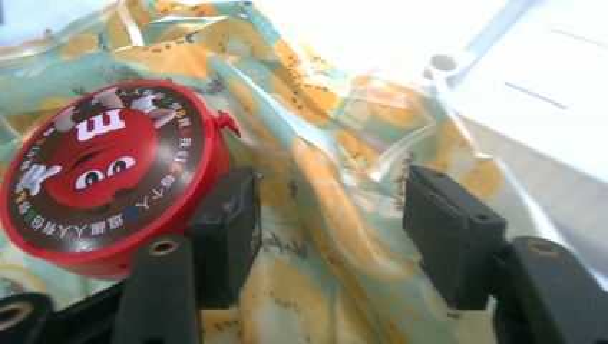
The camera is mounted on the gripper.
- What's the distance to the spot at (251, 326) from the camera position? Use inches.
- ~4.3 inches
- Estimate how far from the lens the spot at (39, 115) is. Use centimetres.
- ~14.8 centimetres
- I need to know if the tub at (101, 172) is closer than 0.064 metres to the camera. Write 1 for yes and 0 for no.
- 0
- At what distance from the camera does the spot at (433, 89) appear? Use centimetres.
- ~13.9 centimetres
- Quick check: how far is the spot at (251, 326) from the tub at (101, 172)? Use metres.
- ~0.071 metres
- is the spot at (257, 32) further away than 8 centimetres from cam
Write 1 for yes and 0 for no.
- 1
